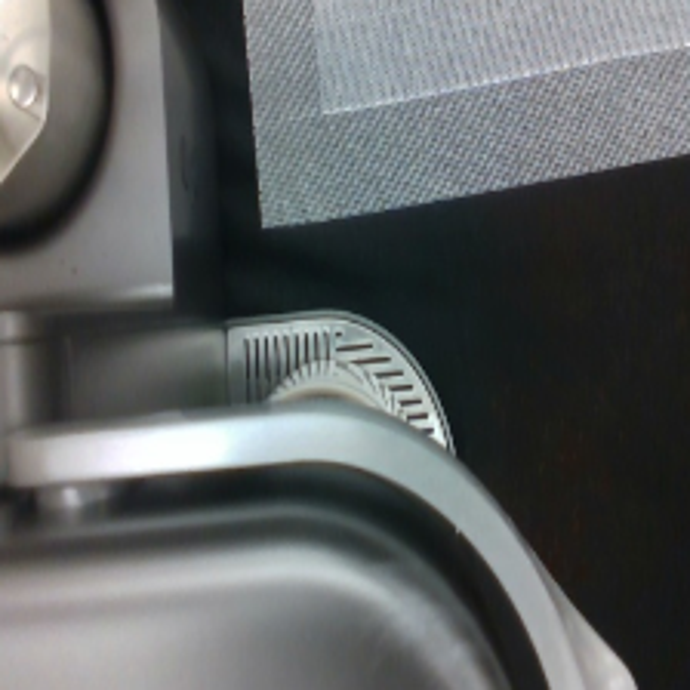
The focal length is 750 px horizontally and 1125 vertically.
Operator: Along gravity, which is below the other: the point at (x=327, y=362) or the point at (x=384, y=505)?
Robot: It's the point at (x=327, y=362).
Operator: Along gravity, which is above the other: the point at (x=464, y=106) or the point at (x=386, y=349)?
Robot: The point at (x=386, y=349) is higher.
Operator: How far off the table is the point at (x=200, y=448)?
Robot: It's 29.1 cm up.
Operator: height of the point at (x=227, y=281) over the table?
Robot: Its height is 0.0 cm.
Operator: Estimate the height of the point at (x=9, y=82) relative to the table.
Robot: It's 9.3 cm up.
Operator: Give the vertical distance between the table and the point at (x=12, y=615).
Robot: It's 30.6 cm up.
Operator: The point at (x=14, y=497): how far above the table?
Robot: Its height is 28.5 cm.
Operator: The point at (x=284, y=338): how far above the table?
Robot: Its height is 1.9 cm.
